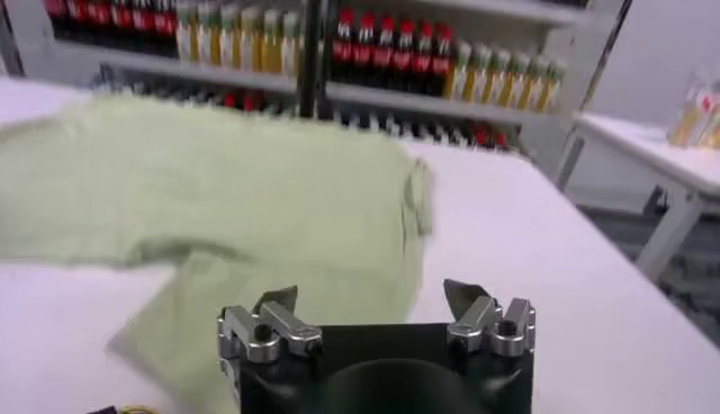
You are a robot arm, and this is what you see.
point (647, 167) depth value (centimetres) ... 92.4
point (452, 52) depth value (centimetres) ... 128.7
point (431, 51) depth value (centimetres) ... 127.6
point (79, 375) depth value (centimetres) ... 25.6
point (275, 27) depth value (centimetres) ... 125.2
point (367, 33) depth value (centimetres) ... 124.7
